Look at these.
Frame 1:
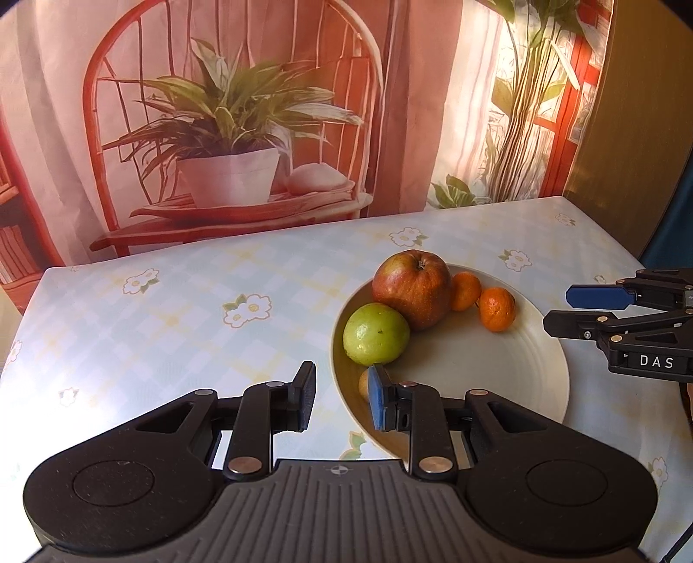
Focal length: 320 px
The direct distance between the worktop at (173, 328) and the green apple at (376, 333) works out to 7.2 in.
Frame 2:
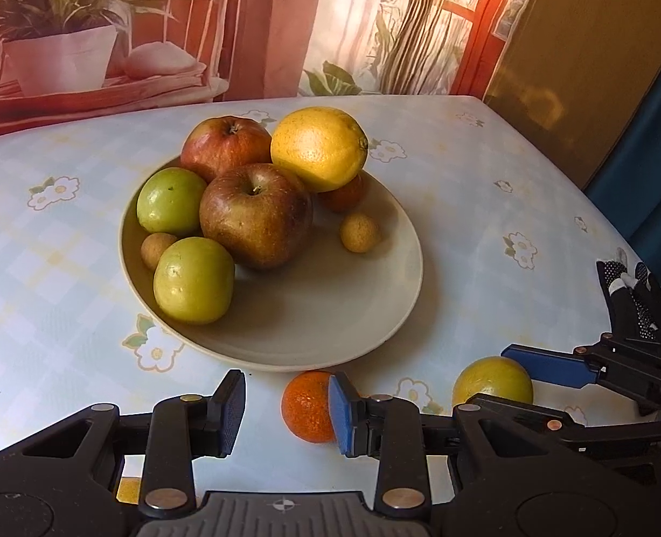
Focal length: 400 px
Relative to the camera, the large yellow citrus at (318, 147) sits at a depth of 9.1 in.
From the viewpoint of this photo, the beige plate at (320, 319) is 9.6 in away.
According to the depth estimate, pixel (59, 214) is 9.7 in from the camera.
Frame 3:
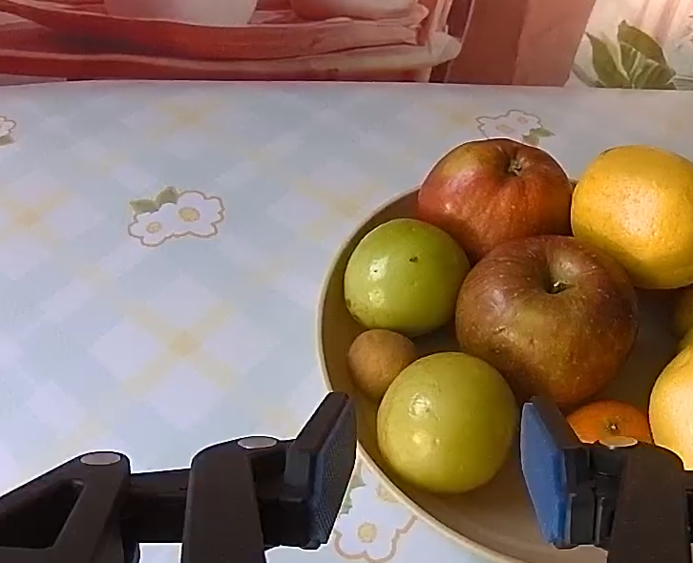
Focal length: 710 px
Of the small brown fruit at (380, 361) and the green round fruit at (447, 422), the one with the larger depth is the small brown fruit.
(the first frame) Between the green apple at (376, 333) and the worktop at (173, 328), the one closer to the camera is the green apple.
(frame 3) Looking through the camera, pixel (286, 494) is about 4.0 in away.
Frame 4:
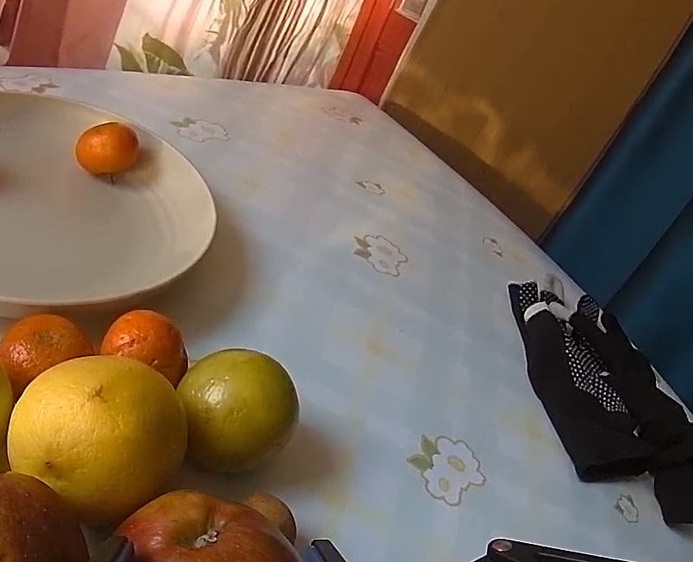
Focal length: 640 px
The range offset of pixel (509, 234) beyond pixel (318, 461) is 12.6 in.
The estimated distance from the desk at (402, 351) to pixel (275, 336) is 3.1 in.
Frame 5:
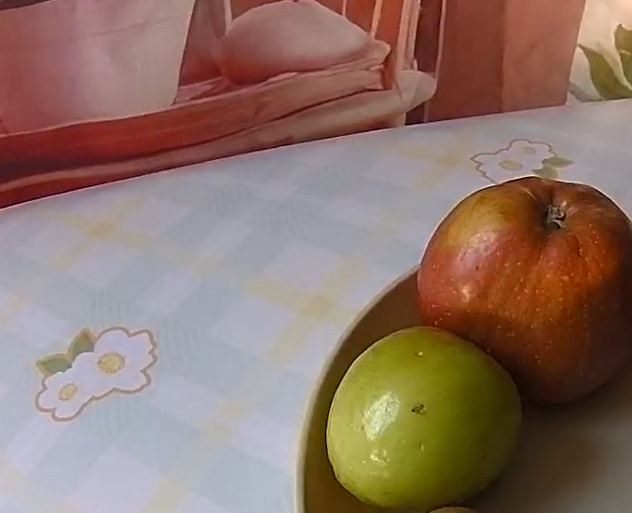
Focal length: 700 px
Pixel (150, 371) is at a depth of 9.0 in.
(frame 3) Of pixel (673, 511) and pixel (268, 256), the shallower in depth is pixel (673, 511).
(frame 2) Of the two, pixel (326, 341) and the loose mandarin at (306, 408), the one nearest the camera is the loose mandarin at (306, 408).
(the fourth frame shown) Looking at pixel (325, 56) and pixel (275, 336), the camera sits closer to pixel (275, 336).
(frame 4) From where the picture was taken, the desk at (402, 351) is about 14.3 in away.
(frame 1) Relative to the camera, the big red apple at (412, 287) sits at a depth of 9.3 in.
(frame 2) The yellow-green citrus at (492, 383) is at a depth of 7.6 in.
